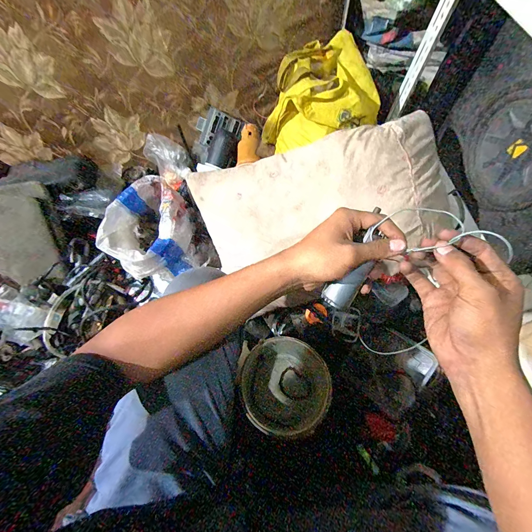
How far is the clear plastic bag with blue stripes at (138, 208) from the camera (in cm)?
73.1
